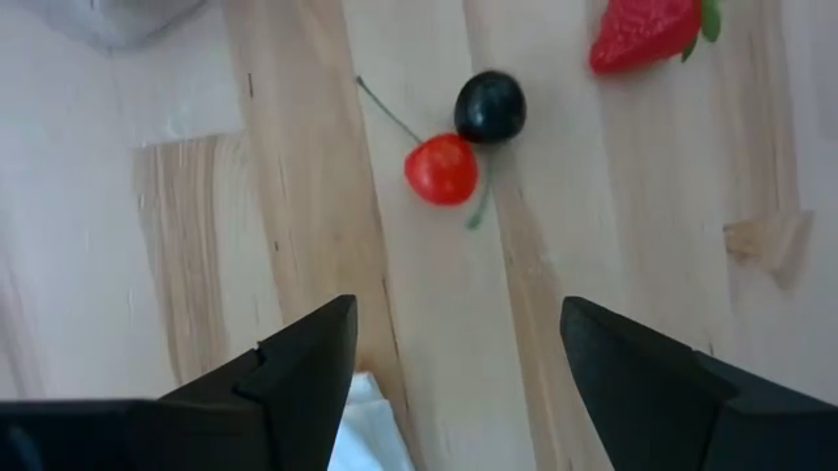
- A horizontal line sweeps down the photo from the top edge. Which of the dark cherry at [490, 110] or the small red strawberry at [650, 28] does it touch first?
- The small red strawberry.
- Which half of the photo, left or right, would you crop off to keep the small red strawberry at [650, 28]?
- Left.
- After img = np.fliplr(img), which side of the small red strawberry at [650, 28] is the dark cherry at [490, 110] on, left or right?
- Right.
